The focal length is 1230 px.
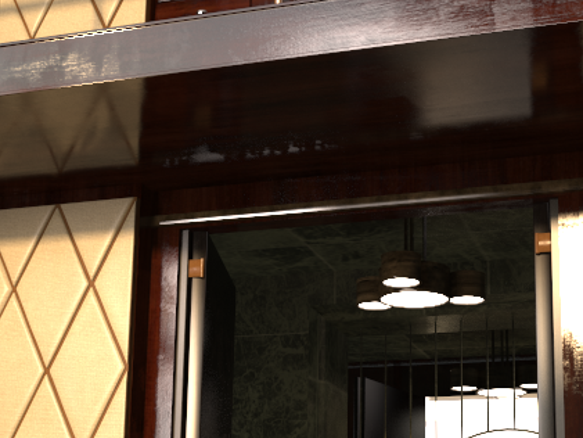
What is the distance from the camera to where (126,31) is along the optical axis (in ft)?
11.4

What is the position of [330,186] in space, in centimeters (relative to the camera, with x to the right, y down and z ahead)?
(13, -11, 411)

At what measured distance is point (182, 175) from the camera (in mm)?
4153

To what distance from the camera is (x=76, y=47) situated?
3523 mm

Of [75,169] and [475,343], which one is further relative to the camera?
[475,343]

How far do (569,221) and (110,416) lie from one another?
1.59m

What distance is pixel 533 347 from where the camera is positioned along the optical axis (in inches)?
218

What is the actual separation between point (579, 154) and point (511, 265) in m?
1.53

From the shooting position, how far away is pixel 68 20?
14.7 ft

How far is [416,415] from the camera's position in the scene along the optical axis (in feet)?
18.4

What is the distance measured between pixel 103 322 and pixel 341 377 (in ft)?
6.37

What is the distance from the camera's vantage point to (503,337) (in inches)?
220

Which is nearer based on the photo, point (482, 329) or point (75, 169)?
point (75, 169)

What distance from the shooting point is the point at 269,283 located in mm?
5686

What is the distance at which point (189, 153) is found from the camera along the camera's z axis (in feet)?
13.0

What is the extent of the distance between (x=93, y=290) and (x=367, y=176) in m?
0.99

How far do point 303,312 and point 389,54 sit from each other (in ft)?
8.18

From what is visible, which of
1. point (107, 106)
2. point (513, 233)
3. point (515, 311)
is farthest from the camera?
point (515, 311)

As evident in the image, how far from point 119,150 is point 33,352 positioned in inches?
30.1

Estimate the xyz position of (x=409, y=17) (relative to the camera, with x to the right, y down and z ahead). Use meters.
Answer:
(0.30, -0.51, 3.22)

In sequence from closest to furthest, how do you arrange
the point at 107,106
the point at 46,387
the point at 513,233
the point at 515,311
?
the point at 107,106 < the point at 46,387 < the point at 513,233 < the point at 515,311

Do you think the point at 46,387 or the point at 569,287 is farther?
the point at 46,387

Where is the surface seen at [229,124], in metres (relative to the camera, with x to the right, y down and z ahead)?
(-0.19, -0.28, 3.72)
